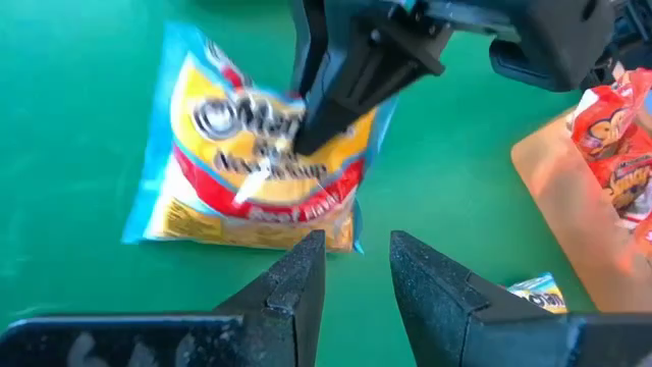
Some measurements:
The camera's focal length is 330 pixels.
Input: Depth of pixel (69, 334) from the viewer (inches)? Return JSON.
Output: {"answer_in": 1.4}
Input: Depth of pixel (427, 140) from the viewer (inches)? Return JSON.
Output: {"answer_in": 12.4}
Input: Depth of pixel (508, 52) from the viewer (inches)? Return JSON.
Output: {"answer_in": 4.8}
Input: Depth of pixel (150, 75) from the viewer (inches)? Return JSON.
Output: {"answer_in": 9.0}
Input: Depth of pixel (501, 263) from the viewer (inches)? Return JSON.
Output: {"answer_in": 12.3}
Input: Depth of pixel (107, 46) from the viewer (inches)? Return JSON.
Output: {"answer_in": 8.7}
